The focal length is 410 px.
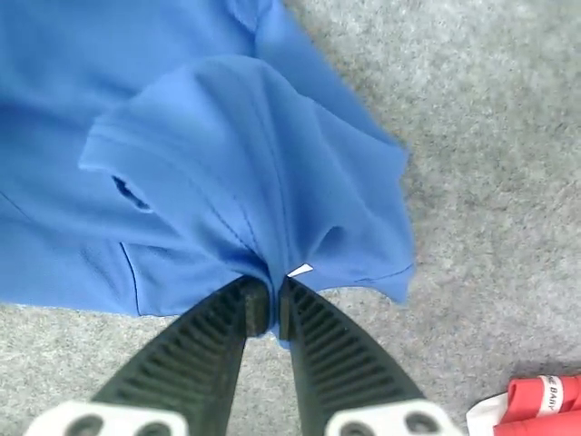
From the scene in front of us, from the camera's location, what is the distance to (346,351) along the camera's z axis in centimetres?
9.7

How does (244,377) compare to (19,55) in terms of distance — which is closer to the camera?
(19,55)

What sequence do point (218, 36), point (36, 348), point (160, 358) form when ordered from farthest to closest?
point (36, 348) > point (218, 36) > point (160, 358)

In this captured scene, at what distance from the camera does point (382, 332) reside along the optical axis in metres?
0.25

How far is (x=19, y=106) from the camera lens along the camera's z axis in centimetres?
18.5

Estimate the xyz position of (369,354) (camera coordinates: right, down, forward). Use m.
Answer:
(0.016, 0.032, 0.096)

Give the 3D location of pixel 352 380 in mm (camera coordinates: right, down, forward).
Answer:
(11, 35, 88)

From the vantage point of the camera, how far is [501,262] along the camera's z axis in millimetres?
232

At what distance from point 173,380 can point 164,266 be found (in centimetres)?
12.9

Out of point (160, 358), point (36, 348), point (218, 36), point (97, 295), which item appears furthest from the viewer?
point (36, 348)

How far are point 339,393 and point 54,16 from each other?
0.19m

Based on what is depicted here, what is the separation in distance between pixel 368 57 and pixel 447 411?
0.23 metres

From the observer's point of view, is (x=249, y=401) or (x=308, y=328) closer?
(x=308, y=328)

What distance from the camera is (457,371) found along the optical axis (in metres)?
0.26

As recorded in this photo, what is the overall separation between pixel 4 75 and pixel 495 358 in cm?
30.3

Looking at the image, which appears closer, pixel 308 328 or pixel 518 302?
pixel 308 328

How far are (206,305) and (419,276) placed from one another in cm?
15.4

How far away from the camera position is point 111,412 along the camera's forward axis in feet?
0.24

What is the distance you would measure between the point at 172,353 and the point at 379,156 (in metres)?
0.12

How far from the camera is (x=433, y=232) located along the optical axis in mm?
224

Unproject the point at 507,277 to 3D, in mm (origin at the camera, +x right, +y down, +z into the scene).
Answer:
(119, 34, 235)

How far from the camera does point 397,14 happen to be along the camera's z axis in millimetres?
187

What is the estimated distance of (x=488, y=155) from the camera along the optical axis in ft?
0.69
